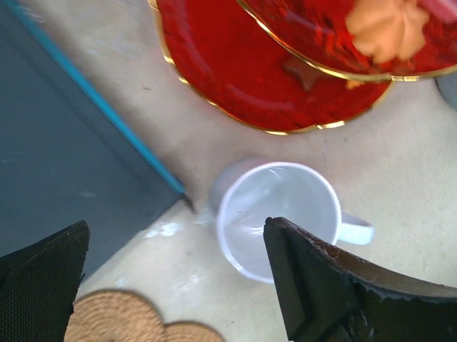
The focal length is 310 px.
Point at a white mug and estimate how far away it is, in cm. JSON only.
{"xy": [265, 188], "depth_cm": 26.4}
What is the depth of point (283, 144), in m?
0.295
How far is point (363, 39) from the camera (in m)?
0.164
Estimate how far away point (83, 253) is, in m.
0.141
